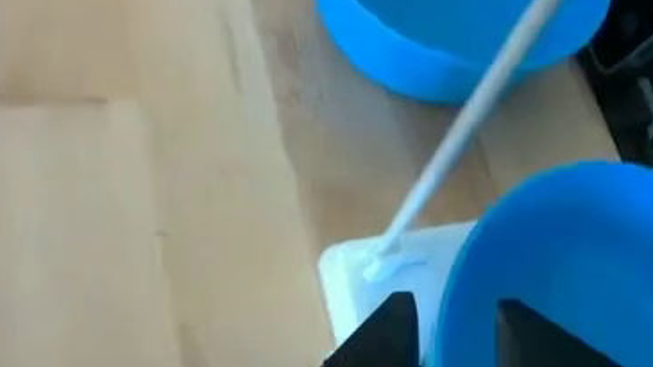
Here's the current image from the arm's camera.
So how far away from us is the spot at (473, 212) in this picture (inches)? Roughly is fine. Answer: About 8 in.
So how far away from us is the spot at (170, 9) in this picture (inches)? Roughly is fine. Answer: About 9 in.
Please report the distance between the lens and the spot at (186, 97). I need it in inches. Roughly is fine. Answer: About 8 in.
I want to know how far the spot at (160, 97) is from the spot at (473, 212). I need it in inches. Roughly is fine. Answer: About 5 in.
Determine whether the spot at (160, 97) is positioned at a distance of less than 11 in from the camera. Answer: Yes.
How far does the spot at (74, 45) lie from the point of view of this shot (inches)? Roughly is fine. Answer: About 8 in.
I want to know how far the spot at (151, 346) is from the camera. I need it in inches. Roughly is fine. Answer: About 7 in.
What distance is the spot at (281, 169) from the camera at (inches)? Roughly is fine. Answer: About 8 in.
